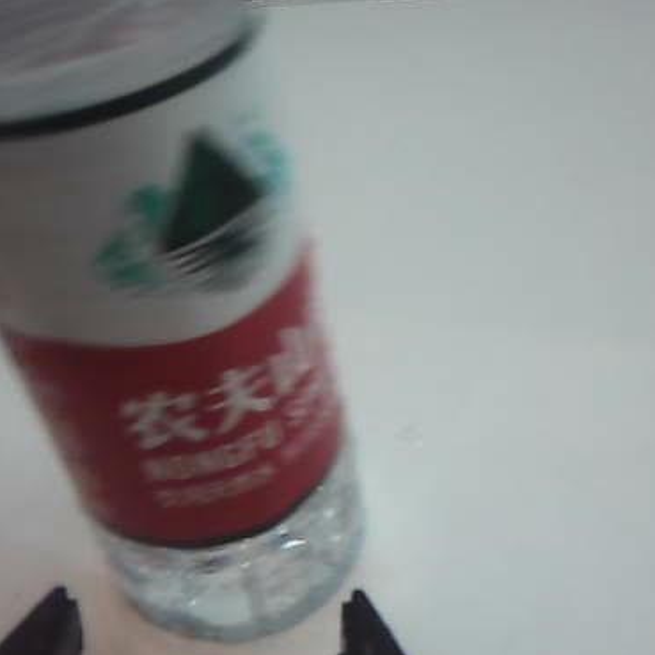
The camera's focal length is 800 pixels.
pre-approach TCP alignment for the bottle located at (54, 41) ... left: 0.02 m, up: 0.06 m
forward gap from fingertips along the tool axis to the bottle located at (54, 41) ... 0.04 m
